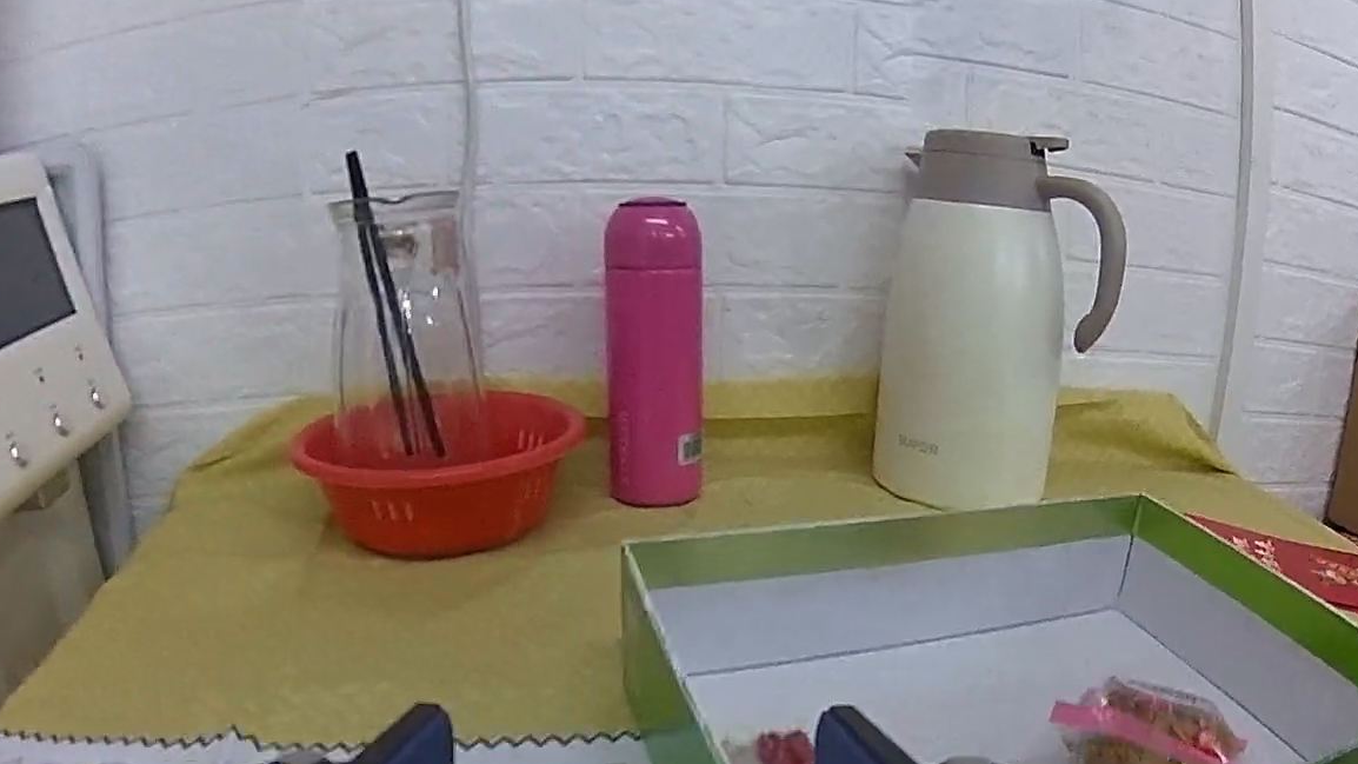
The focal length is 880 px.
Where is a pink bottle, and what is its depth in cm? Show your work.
Pixel: (651, 244)
Edges: (652, 197), (656, 505)
Size in pixels = √((656 - 652)² + (505 - 197)²) = 308 px
True size ≈ 20.1 cm
Depth = focal length × true size / size in pixels = 880 × 20.1 / 308 = 57.4 cm
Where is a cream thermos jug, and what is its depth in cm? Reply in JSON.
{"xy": [977, 291], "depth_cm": 53.2}
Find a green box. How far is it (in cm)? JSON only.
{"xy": [951, 626], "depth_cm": 40.7}
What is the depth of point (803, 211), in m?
0.61
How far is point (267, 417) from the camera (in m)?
0.62
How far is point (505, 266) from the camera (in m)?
0.61
